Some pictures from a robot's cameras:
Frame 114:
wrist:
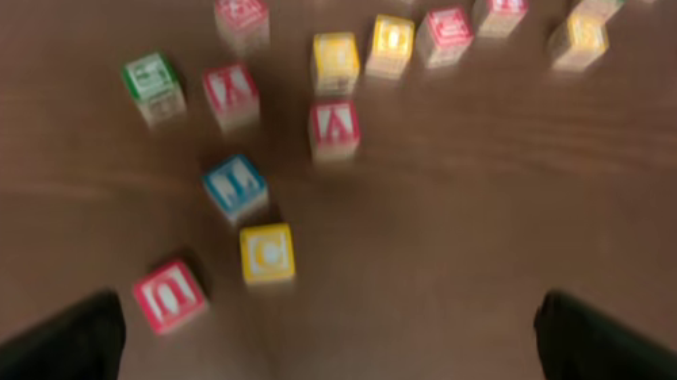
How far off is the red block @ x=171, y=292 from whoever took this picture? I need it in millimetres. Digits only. 249
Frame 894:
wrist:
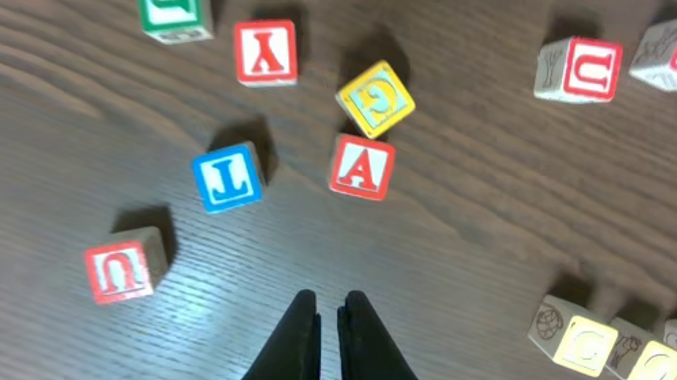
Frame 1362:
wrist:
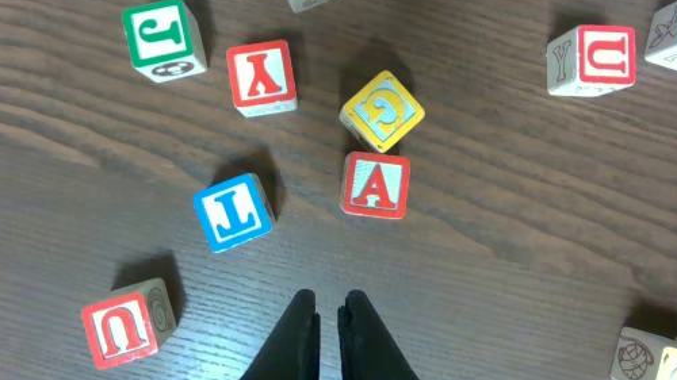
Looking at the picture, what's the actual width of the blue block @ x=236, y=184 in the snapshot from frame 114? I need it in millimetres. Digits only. 31
